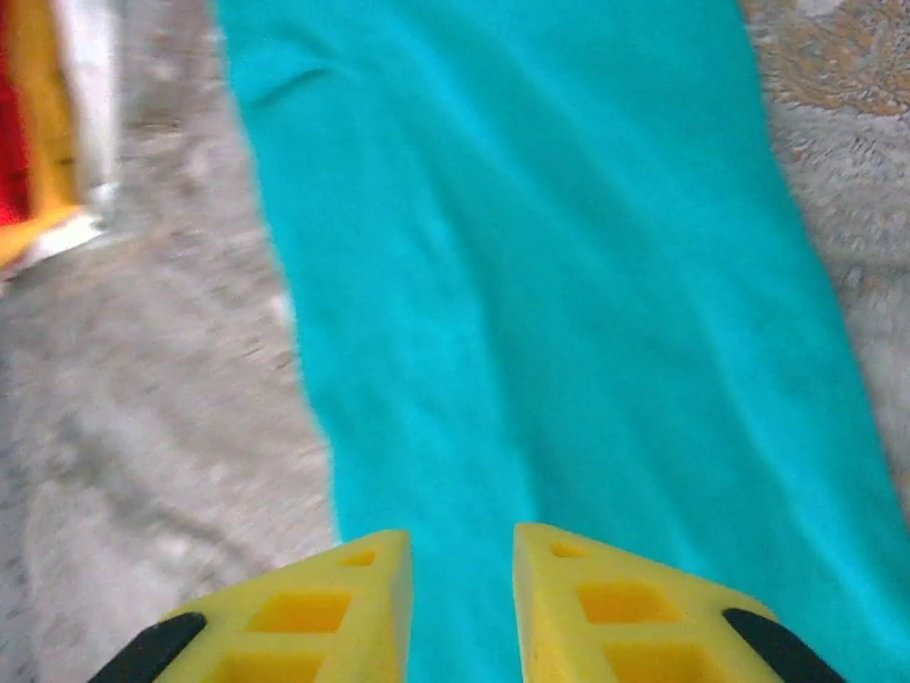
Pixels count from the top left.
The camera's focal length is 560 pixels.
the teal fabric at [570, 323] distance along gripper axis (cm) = 9.1
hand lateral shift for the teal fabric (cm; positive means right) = 3.5
